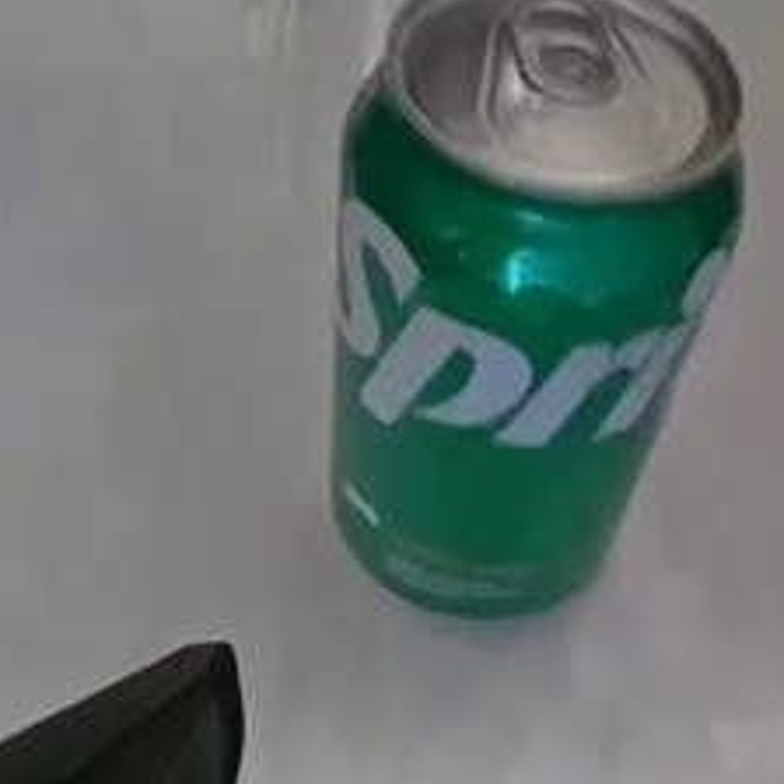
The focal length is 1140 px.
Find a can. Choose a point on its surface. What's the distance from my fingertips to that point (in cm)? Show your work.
Where the fingertips would meet: pixel (649, 710), depth ≈ 10.9 cm
Can: pixel (537, 145), depth ≈ 16.5 cm
Forward = object depth − fingertip depth = 16.5 − 10.9 = 5.6 cm
Right of the fingertips ≈ -1.1 cm
Down from the fingertips ≈ -7.3 cm
Straight-line distance = √(forward² + right² + down²) = √(5.6² + (-1.1)² + (-7.3)²) = 9.3 cm
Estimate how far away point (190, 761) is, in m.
0.093
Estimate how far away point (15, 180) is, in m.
0.308
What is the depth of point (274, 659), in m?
0.244
